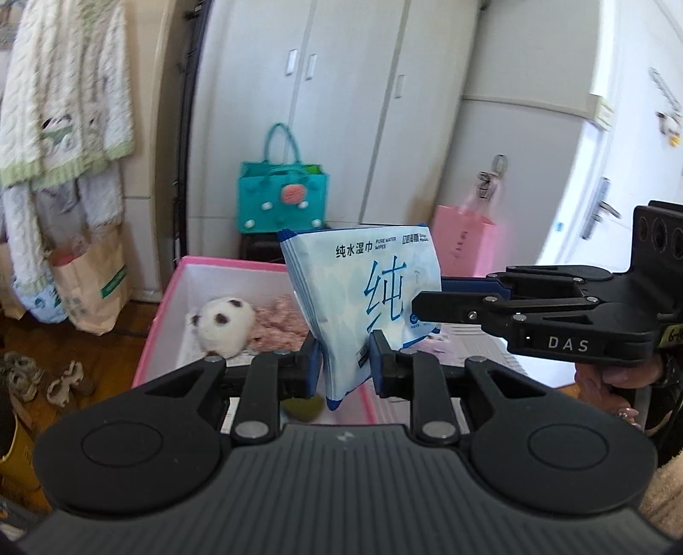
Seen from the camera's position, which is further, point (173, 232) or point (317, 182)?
point (173, 232)

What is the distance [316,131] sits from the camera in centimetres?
108.9

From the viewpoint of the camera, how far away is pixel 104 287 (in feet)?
2.922

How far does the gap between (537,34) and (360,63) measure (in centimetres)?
68.4

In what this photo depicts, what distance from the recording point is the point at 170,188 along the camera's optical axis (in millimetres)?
1227

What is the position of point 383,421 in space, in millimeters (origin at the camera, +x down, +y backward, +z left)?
(196, -359, -50)

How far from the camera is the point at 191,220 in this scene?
1.090 meters

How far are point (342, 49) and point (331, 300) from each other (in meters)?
1.126

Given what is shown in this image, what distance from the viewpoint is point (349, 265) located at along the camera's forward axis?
0.152m

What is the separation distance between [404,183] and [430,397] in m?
1.321

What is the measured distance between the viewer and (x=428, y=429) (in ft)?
0.194

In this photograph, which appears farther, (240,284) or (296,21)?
(296,21)

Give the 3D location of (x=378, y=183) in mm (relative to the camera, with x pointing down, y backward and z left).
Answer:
(-330, -1280, -143)

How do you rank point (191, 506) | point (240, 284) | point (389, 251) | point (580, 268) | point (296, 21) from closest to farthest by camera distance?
point (191, 506)
point (389, 251)
point (580, 268)
point (240, 284)
point (296, 21)

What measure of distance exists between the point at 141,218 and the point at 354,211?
898 mm

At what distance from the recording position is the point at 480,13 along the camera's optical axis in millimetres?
1002

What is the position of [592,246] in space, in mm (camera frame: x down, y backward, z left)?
(-60, -869, -877)

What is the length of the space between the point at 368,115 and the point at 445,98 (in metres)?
0.367

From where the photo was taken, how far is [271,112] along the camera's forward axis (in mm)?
1000

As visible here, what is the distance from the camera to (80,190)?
0.853 metres

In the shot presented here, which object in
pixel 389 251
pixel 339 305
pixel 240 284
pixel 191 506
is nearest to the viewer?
pixel 191 506

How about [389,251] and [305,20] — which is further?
[305,20]

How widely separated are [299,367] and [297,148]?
1100mm
